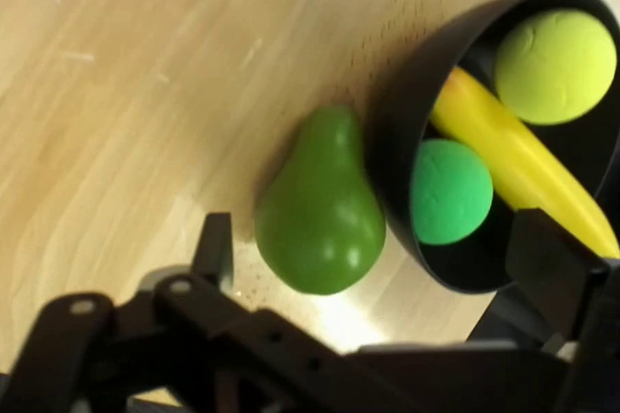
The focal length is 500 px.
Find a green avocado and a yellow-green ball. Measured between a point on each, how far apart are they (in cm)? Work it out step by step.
Green avocado: at (319, 220), depth ~ 24.3 cm
Yellow-green ball: at (557, 51), depth ~ 23.5 cm
Offset across the image ~ 13.6 cm
Depth offset = 24.3 - 23.5 = 0.8 cm
Straight-line distance = sqrt(offset across the image**2 + depth offset**2) = sqrt(13.6**2 + 0.8**2) = 13.6 cm
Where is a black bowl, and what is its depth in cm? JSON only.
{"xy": [465, 263], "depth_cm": 30.0}
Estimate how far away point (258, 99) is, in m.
0.253
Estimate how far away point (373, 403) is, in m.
0.072
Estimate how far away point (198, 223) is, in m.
0.258
